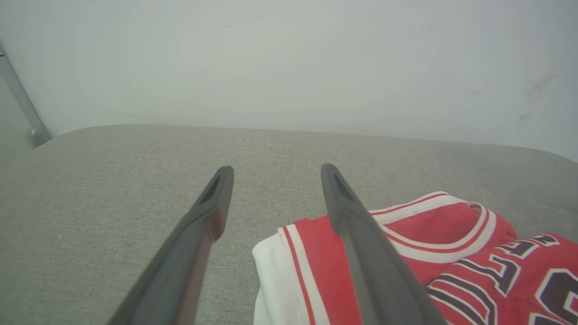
- can see the garment: YES
